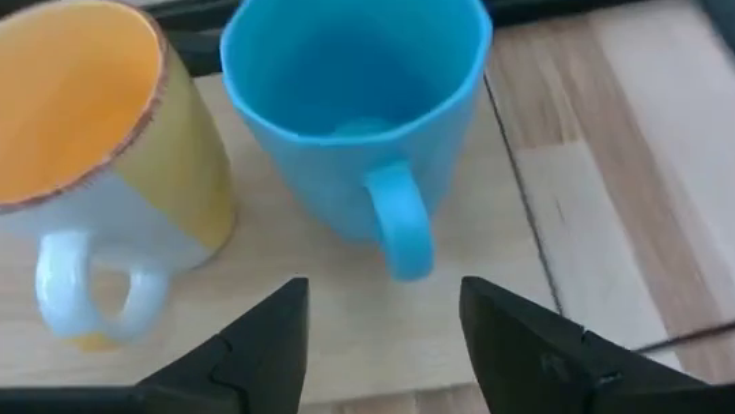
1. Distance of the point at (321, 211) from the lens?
Around 19.1 centimeters.
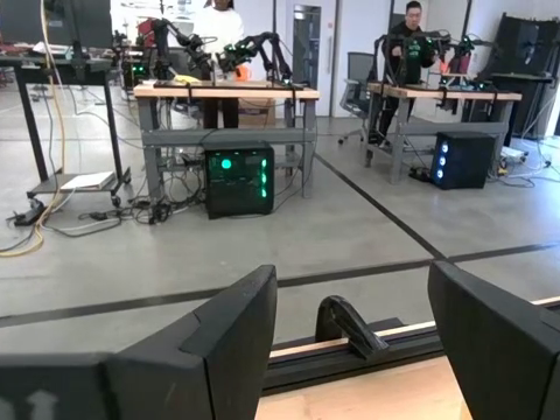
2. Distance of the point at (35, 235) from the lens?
Around 240.0 centimeters.
